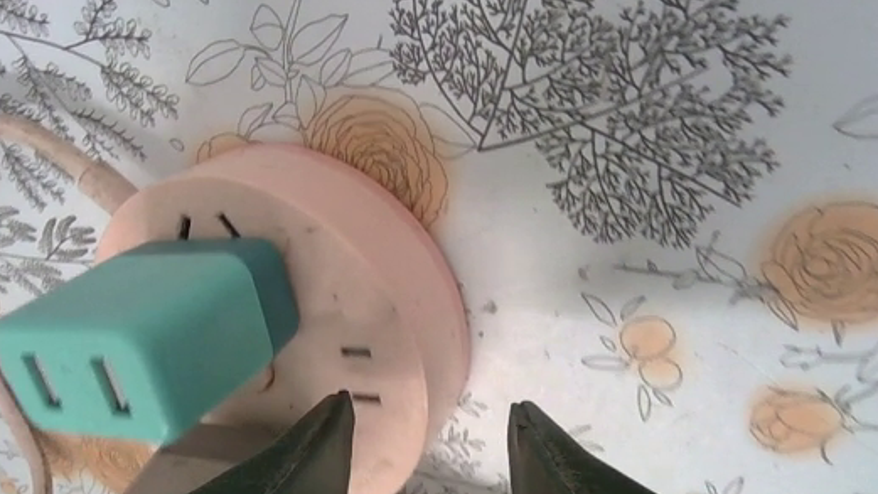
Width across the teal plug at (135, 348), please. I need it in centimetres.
Just about 5.9 centimetres.
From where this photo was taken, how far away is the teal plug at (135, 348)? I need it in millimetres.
Roughly 113 millimetres from the viewpoint.
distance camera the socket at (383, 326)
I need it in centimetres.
Approximately 14.9 centimetres.
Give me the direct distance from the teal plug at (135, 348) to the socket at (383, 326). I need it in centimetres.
approx 5.3 centimetres
